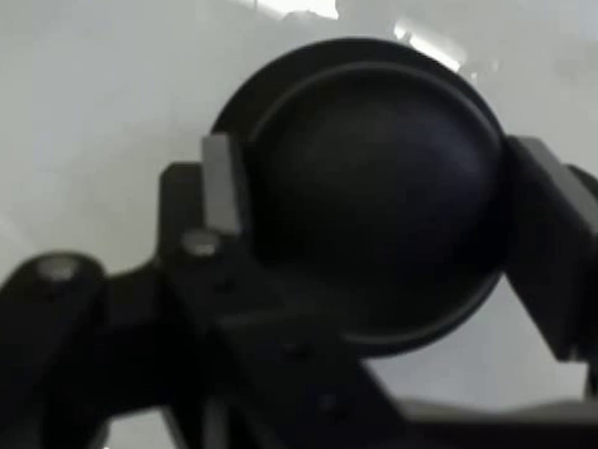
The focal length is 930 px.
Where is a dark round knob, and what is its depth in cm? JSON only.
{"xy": [366, 130], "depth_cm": 16.2}
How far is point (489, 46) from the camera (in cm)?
21.6
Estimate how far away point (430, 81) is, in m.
0.165
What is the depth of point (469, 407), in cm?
20.7
